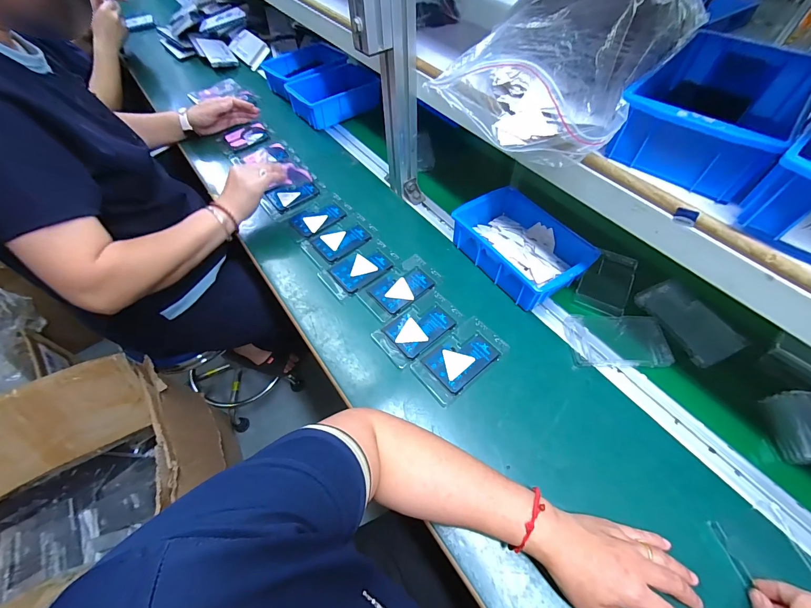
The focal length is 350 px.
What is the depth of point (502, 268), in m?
0.528
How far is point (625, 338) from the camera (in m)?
0.482
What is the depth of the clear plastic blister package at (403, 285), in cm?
55.6
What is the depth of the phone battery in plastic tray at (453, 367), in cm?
48.4
